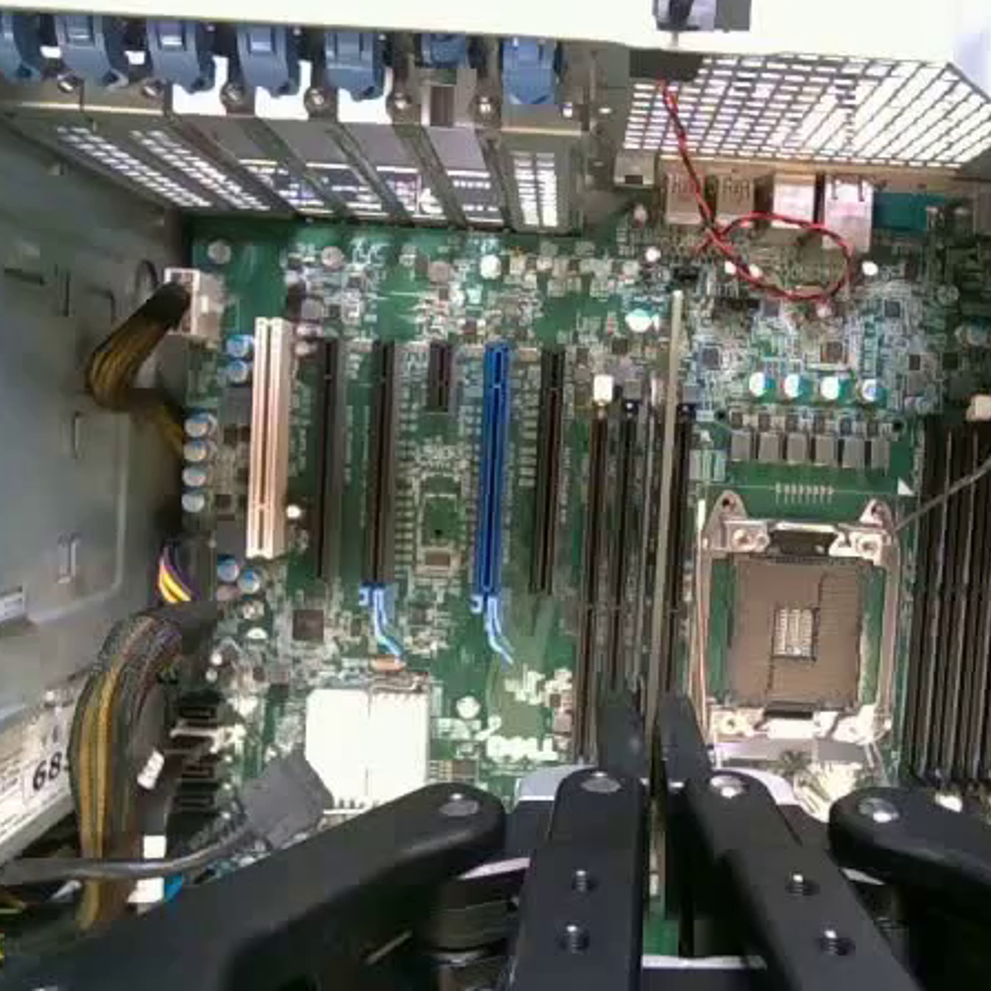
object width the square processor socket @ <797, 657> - 48 mm
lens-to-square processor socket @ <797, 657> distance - 327 mm
